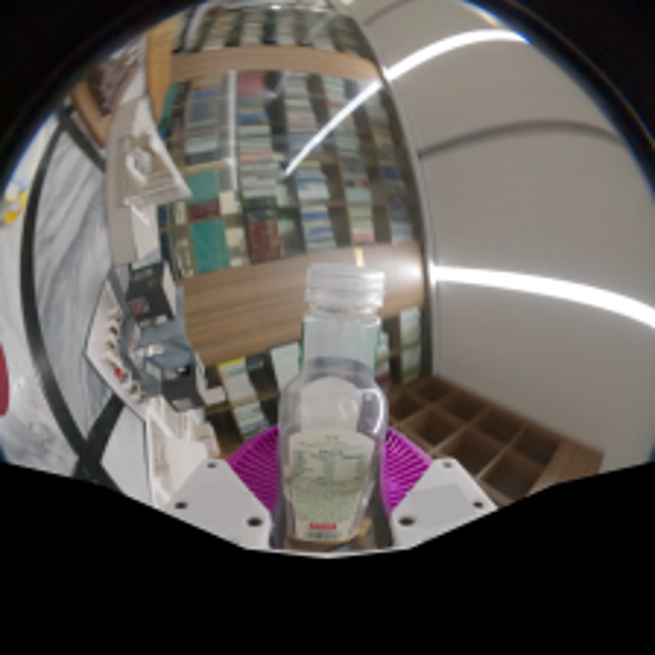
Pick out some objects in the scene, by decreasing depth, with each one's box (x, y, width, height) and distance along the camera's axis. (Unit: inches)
1. bookshelf: [158, 9, 272, 444]; 119.3 in
2. wooden compartment shelf: [439, 392, 46, 29]; 107.4 in
3. wooden compartment shelf: [401, 406, 61, 41]; 103.6 in
4. wooden compartment shelf: [477, 409, 46, 35]; 89.7 in
5. wooden compartment shelf: [439, 427, 64, 50]; 83.2 in
6. dark red book: [249, 222, 32, 41]; 80.5 in
7. teal book: [190, 219, 41, 56]; 72.0 in
8. dark red book: [187, 202, 32, 17]; 70.2 in
9. teal book: [187, 170, 32, 35]; 66.7 in
10. black box: [161, 360, 47, 52]; 19.5 in
11. black box: [126, 260, 49, 68]; 17.0 in

